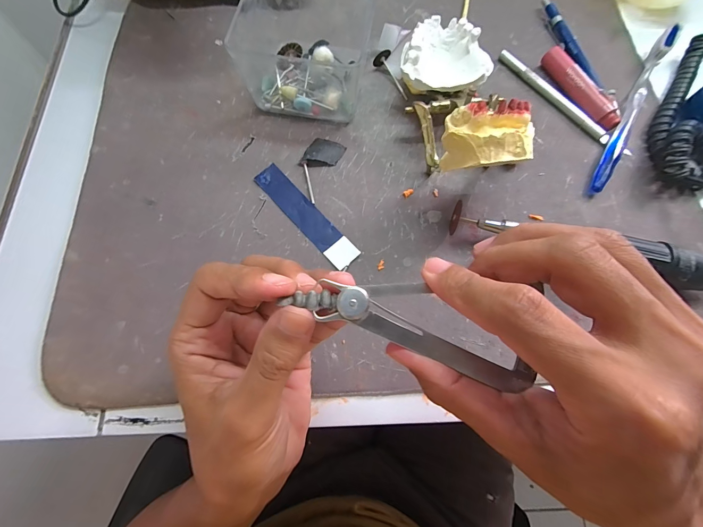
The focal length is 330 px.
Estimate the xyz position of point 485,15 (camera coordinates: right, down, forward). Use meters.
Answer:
(0.131, -0.243, 0.320)

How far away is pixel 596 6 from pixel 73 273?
523mm

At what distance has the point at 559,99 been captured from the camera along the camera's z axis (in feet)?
0.922

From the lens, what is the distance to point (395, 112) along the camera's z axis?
0.930 ft

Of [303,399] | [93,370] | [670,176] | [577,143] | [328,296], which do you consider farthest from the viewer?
[577,143]

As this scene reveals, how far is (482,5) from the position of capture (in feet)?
1.063

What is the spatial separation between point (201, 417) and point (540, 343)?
0.144m

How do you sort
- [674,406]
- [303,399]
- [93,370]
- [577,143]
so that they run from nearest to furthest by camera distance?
[674,406] → [303,399] → [93,370] → [577,143]

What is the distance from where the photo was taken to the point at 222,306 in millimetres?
154

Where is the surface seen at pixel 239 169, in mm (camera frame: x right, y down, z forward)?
(-91, -76, 265)

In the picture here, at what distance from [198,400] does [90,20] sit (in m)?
0.384

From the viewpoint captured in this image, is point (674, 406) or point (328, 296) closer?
point (674, 406)

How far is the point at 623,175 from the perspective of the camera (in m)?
0.265

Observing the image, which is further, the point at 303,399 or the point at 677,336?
the point at 303,399

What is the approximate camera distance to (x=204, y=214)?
9.92 inches

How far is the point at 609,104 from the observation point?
0.263m

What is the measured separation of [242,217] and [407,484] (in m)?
0.407

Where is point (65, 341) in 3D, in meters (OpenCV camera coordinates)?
(-0.192, 0.053, 0.219)

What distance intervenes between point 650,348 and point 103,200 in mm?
331

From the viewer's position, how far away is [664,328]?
0.327 ft

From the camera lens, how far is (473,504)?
1.386 feet

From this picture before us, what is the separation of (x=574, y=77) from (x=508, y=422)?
0.296 meters

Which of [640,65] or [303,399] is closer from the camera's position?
[303,399]
